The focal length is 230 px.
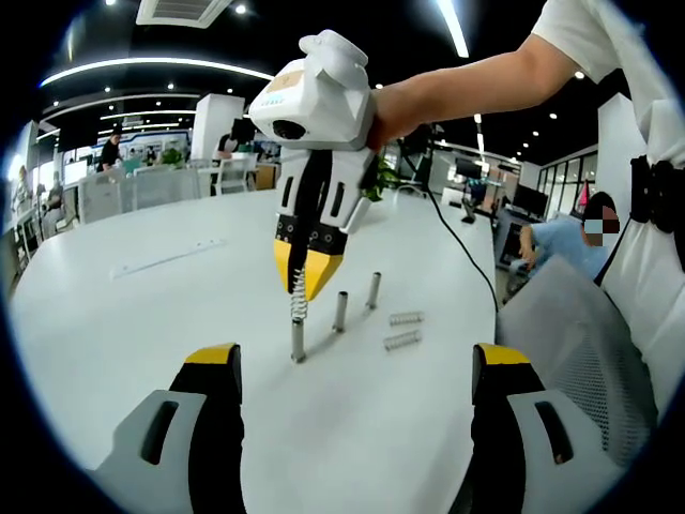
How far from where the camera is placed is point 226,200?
88.7cm

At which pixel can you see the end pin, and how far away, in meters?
[299, 343], 0.213 meters

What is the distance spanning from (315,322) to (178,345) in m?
0.188

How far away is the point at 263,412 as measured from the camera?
15.8 cm

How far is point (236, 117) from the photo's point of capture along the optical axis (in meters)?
4.743

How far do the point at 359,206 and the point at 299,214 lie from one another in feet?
0.180

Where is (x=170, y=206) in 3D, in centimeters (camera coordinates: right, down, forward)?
(-78.4, -19.9, 73.8)

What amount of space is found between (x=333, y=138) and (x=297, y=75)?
0.050 metres

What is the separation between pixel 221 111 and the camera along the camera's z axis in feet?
14.338

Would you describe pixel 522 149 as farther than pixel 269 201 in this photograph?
Yes

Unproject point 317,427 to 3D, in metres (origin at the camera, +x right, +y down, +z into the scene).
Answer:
(-0.030, 0.157, 0.155)

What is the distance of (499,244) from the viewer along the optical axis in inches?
100.22

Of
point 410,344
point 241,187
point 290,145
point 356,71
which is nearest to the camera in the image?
point 356,71

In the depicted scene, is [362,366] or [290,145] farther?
[362,366]

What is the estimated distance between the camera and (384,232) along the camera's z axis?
0.721 meters

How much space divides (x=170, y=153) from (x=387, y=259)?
137.12 inches

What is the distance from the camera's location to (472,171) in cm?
376.3

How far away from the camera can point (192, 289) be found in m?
0.300
